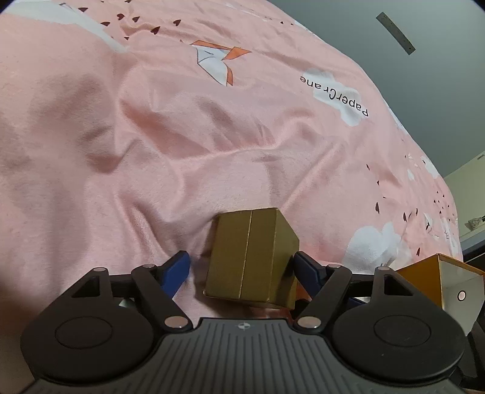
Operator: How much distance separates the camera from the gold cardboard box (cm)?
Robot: ~11.9 centimeters
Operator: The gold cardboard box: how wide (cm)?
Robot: ~4.8 centimeters
